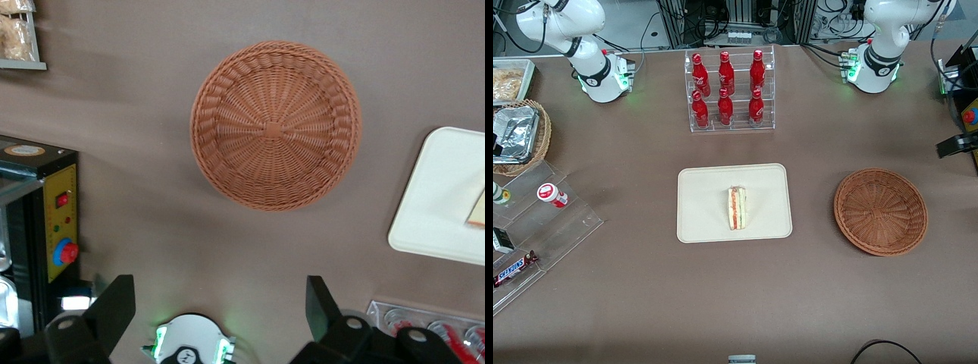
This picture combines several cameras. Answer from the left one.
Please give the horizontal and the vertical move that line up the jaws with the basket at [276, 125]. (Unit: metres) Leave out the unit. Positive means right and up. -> 0.073, 0.099
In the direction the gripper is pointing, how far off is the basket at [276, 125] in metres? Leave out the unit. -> 0.399
